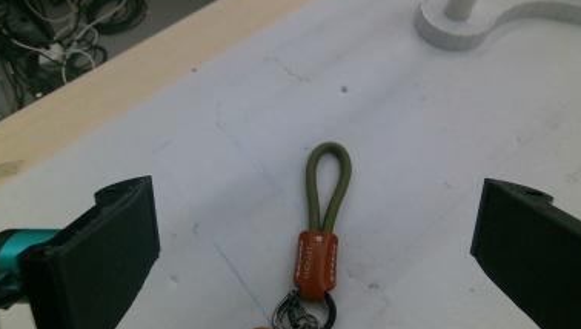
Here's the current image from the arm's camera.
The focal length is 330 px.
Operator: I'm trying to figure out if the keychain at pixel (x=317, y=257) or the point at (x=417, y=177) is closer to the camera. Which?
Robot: The keychain at pixel (x=317, y=257).
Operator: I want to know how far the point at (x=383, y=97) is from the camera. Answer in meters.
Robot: About 0.254m.
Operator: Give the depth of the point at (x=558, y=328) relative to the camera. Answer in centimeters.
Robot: About 6.9cm.
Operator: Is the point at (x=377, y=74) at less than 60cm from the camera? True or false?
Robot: True.
